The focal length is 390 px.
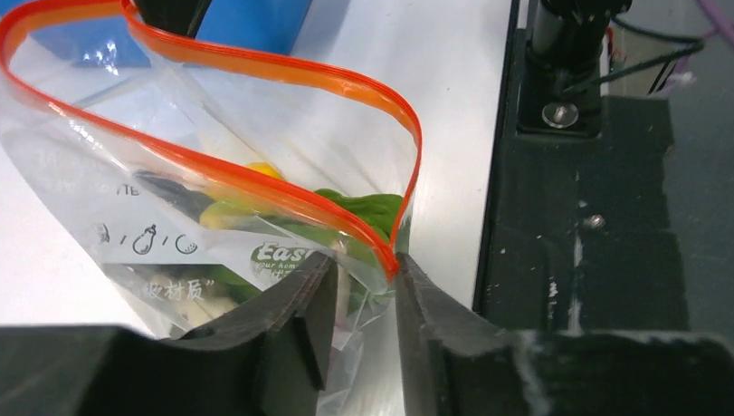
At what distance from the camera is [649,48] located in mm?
374

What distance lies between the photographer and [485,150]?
354 mm

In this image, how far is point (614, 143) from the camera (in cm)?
33.0

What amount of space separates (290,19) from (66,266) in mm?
344

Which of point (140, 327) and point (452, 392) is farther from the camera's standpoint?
point (140, 327)

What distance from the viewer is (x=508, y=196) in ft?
1.072

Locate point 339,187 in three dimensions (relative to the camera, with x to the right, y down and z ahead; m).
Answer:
(-0.025, -0.019, 0.363)

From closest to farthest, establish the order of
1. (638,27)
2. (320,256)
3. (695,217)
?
(320,256), (695,217), (638,27)

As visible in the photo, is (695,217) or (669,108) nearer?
(695,217)

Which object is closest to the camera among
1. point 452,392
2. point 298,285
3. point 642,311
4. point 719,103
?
point 452,392

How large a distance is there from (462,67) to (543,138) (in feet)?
0.395

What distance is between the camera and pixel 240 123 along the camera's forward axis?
42.8 cm

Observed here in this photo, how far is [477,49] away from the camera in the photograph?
0.418 m

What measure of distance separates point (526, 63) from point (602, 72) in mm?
71

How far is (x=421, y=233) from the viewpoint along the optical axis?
12.84 inches

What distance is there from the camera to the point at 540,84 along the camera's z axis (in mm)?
370

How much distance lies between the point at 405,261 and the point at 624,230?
9.60 inches

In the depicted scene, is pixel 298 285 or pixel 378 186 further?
pixel 378 186

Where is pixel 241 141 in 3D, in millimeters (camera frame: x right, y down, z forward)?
(-131, -69, 414)

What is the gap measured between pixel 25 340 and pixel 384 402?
0.880 ft

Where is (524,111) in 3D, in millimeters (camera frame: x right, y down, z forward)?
(145, -88, 359)

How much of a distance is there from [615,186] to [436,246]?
0.153m

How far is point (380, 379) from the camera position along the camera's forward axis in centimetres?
27.6
